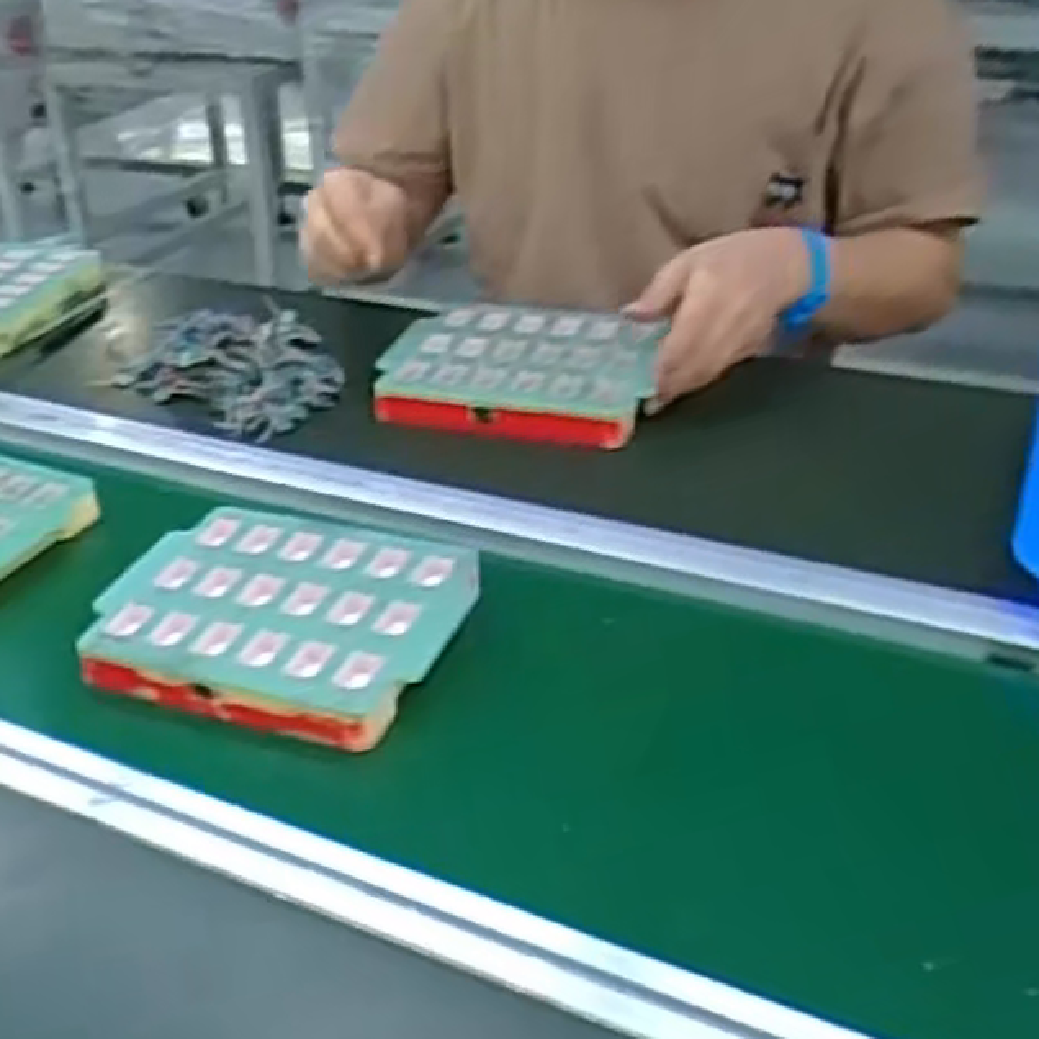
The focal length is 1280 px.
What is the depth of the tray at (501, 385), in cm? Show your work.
Edge pixels: (375, 363), (655, 391)
True span: about 23.2 cm
Span in the image = sqrt((655 - 375)^2 + (391 - 363)^2) = 281 px
Distance from the camera = focal length * true span / span in the image = 1280 * 23.2 / 281 = 105.7 cm
